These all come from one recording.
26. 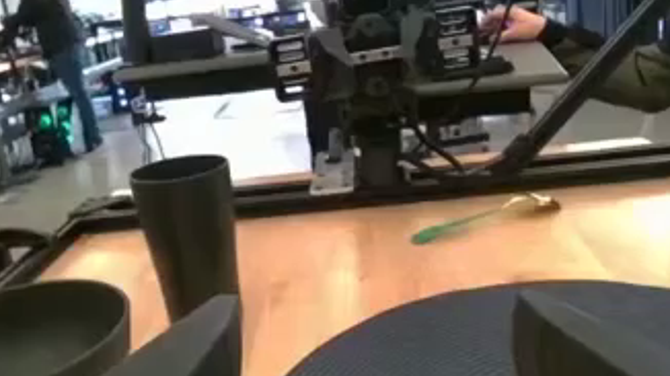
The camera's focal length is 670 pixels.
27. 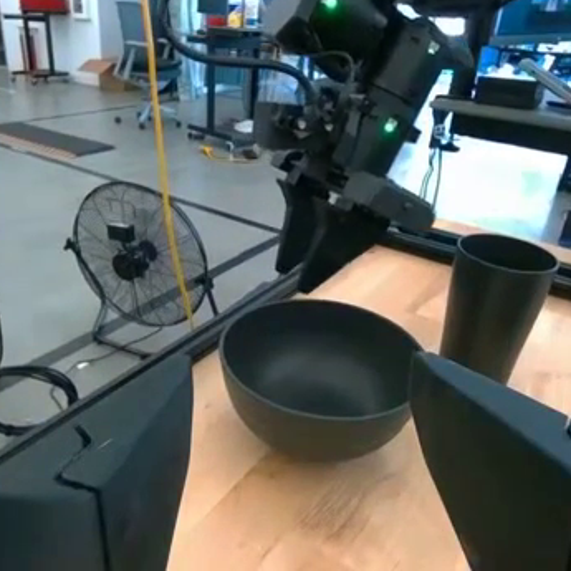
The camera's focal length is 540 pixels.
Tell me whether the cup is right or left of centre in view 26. left
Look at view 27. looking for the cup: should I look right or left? right
